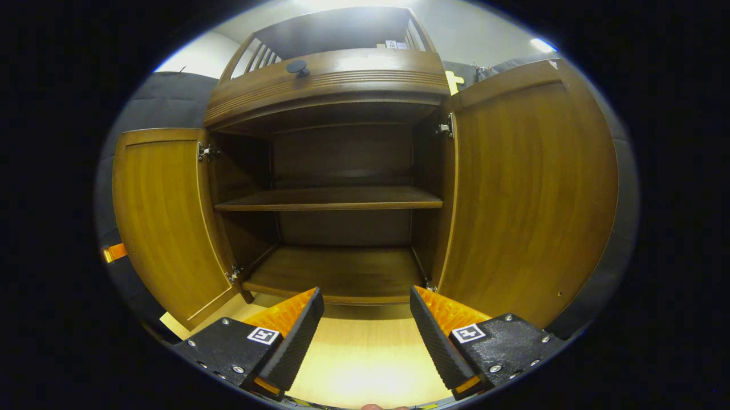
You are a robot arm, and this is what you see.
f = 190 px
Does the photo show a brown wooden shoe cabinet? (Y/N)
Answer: Y.
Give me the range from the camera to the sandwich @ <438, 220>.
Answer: No sandwich visible.
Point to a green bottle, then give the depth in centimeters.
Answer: Green bottle not found.
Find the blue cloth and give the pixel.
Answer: Not in frame.
